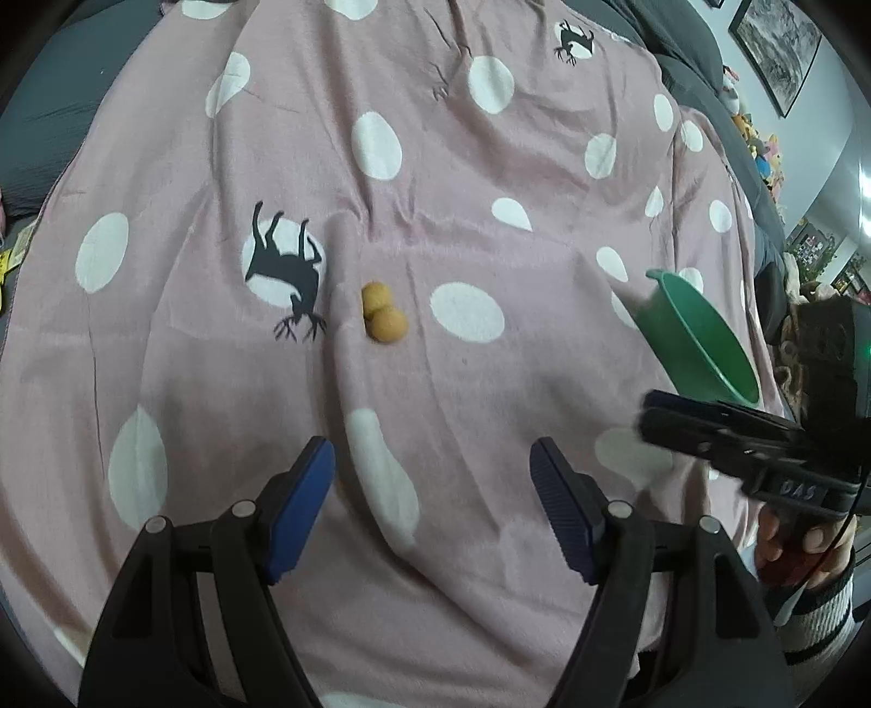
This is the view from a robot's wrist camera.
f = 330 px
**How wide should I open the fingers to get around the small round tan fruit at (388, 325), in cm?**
2.5

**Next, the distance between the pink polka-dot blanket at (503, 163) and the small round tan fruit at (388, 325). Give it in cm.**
27.3

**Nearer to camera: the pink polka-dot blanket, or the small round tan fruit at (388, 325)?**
small round tan fruit

